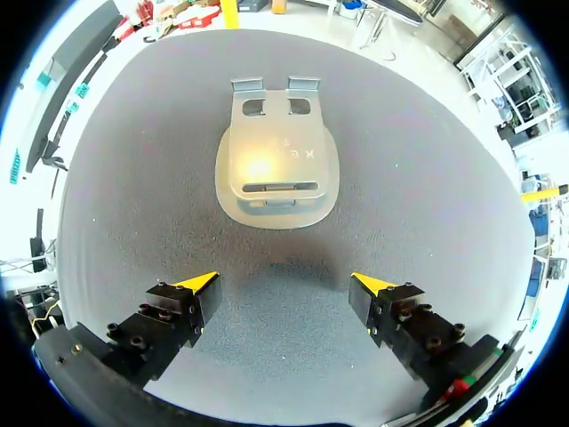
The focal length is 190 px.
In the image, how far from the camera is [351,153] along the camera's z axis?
0.13 meters

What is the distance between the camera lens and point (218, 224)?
4.55 inches

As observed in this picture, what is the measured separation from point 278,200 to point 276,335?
0.310 feet

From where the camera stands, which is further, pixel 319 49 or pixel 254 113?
pixel 319 49

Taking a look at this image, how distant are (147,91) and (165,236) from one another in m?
0.15

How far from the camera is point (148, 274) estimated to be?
0.11 metres

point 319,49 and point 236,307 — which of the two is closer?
point 236,307

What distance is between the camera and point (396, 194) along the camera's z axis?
0.13 meters

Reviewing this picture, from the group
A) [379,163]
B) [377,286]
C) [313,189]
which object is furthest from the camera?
[379,163]

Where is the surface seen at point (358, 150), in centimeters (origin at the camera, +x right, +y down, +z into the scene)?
(5.4, -4.3, 12.7)

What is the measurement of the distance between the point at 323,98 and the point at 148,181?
0.15m

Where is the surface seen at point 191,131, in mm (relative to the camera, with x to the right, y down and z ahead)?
(-71, -59, 121)

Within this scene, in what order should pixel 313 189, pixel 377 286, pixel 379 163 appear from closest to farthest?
pixel 377 286, pixel 313 189, pixel 379 163

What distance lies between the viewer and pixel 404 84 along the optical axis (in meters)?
0.14

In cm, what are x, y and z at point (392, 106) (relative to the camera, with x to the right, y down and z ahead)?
(9.8, -9.5, 13.4)

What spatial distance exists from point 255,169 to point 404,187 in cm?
11.3

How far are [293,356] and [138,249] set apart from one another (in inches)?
5.66

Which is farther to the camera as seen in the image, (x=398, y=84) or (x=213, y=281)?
(x=398, y=84)

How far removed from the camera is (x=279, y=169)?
0.10 meters

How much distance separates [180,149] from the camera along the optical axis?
119 mm

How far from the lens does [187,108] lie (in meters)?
0.12

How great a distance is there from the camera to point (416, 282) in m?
0.12

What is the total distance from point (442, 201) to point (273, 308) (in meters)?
0.17
